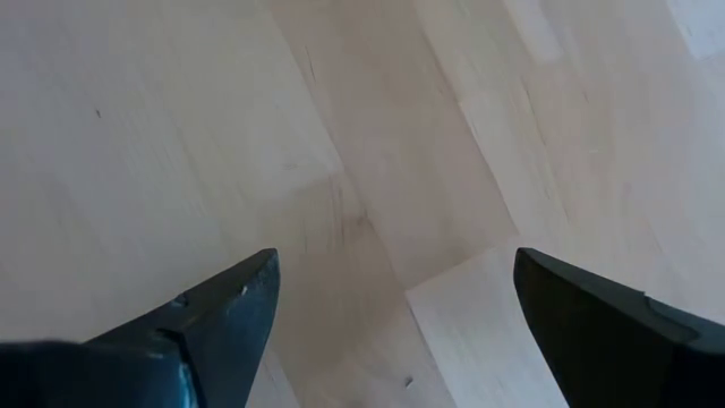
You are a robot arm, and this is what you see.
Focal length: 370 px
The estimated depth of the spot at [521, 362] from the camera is 0.129 m.
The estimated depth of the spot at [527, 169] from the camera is 0.134 m.
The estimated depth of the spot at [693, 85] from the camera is 0.141 m.
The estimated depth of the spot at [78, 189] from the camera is 0.123 m.
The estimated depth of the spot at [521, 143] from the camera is 0.135 m.
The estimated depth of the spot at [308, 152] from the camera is 0.129 m.
